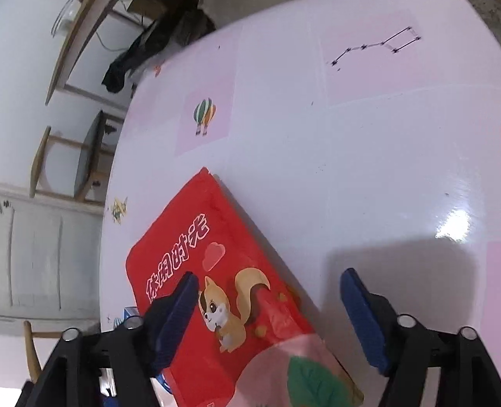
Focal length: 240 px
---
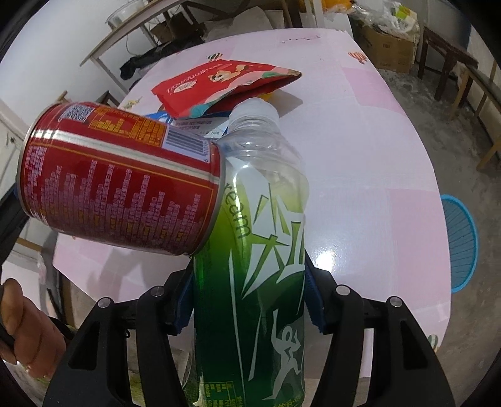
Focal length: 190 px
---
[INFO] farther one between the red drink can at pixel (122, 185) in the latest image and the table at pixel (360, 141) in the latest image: table
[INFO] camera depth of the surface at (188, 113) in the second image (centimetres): 15
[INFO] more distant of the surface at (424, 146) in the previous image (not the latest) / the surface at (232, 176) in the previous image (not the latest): surface at (232, 176) in the previous image (not the latest)
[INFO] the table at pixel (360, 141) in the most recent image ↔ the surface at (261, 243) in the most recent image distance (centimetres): 14
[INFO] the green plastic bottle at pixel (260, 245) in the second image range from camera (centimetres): 8
